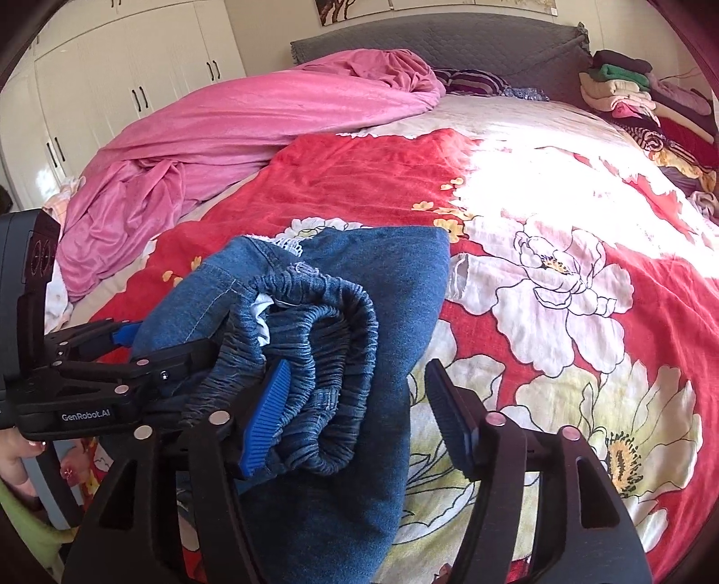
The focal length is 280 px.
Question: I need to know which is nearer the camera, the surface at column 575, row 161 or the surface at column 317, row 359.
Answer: The surface at column 317, row 359 is the nearer one.

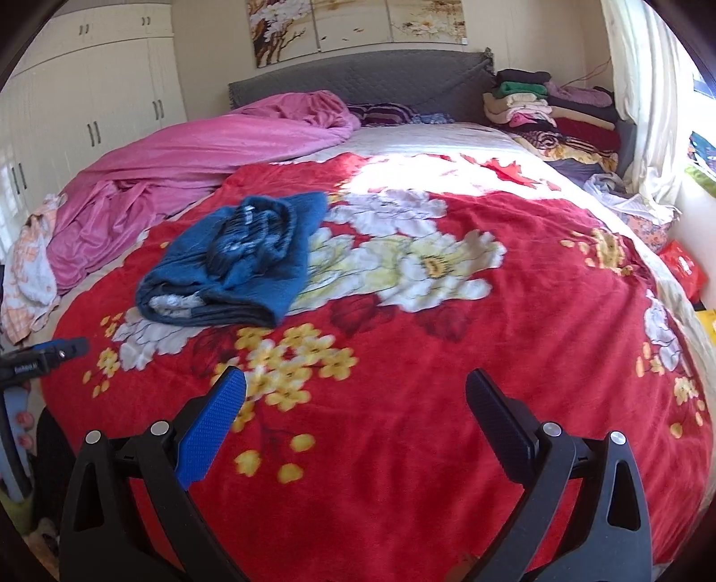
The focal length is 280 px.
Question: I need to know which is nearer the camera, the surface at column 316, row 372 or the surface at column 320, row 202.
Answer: The surface at column 316, row 372 is the nearer one.

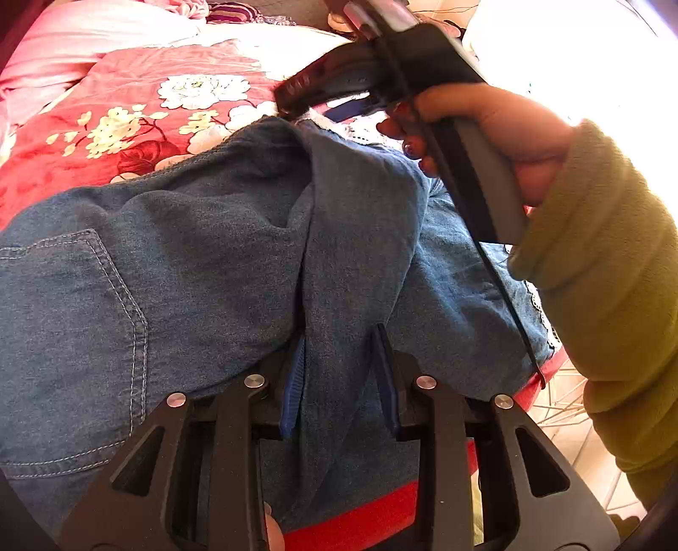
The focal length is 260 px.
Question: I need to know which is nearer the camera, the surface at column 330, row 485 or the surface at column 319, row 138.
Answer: The surface at column 330, row 485 is the nearer one.

